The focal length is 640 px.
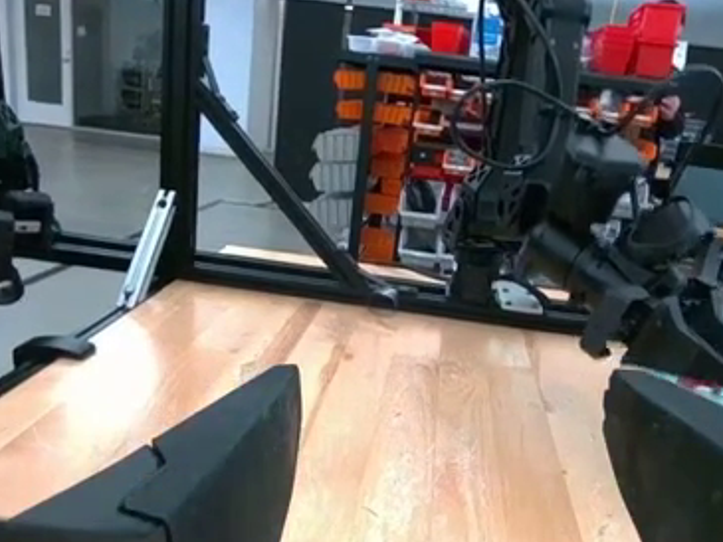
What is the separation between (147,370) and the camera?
21.28 inches

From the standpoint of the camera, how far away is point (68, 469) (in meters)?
0.400

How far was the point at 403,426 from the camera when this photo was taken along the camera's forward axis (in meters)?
0.493

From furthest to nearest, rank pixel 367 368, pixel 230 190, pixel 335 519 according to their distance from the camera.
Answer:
pixel 230 190 → pixel 367 368 → pixel 335 519

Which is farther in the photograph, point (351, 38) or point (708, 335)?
point (351, 38)

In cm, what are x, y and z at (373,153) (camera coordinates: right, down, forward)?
(5.3, -49.7, 271.6)

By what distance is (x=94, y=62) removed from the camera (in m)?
4.949

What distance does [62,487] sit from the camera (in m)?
0.383

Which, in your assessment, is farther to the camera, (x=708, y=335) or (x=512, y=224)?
(x=512, y=224)

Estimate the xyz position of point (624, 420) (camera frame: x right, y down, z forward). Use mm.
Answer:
(40, 23, 94)

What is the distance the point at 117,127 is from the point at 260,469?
17.891 ft

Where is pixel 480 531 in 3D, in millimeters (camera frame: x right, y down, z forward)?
(71, 156, 378)

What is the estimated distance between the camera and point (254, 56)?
15.980 feet

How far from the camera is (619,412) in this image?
0.097 m

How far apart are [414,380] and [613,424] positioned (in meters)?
0.478

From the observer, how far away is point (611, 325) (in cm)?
44.6

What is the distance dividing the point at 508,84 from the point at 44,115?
5.306 metres

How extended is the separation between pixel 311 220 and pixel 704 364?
441 mm

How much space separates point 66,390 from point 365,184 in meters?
2.290

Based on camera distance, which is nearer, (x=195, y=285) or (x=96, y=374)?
(x=96, y=374)

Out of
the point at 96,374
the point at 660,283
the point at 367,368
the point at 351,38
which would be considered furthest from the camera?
the point at 351,38

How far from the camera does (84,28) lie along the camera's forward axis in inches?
193.04

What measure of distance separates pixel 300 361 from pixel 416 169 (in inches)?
82.08
